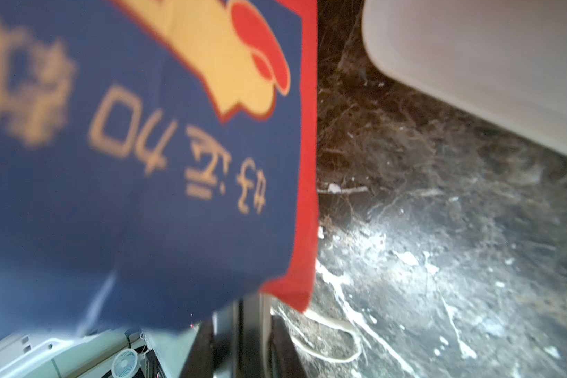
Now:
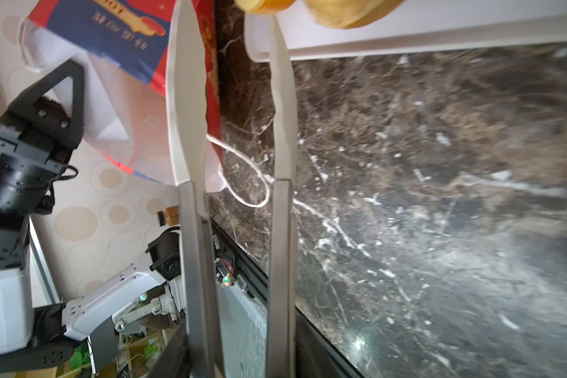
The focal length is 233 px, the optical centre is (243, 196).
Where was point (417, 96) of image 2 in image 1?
out of view
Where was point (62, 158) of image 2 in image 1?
out of view
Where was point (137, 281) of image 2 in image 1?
[53, 346]
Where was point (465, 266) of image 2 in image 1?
out of view
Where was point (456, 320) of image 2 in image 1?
out of view
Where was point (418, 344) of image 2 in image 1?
out of view
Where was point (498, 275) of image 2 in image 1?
out of view
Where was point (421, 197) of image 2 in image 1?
out of view
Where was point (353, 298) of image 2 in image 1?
out of view
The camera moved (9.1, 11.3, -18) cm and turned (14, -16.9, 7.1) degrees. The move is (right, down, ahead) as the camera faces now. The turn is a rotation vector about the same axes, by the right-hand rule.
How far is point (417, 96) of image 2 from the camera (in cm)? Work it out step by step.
Match in image 1: out of view, so can't triangulate
Depth by eye: about 16.5 cm
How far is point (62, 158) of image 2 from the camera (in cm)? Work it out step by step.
Match in image 1: out of view, so can't triangulate
Depth by eye: about 27.0 cm
